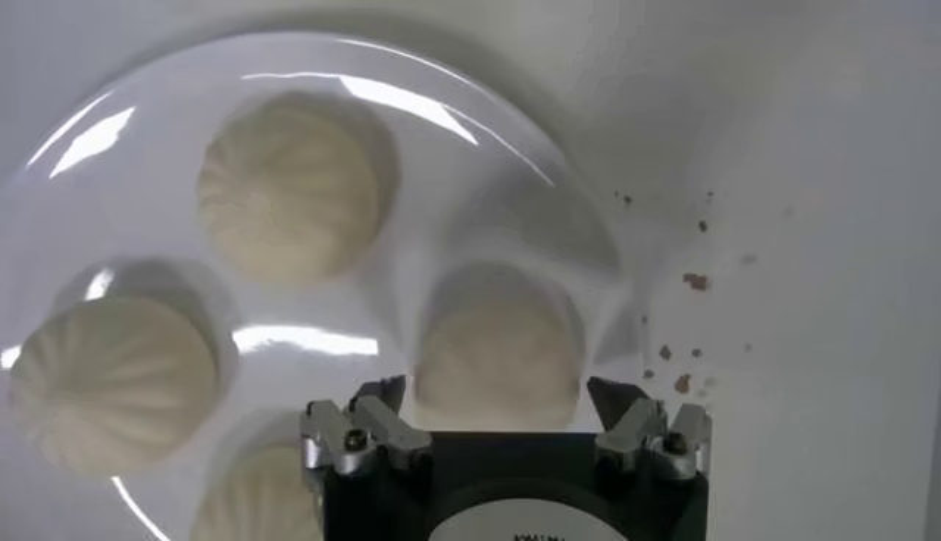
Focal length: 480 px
### Any idea how wide the baozi at (294, 188) is, in cm? Format: JSON
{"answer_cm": 8.4}

### How far does the baozi at (294, 188) lie from the point of view of this shot, in cm? Format: JSON
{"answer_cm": 19.6}

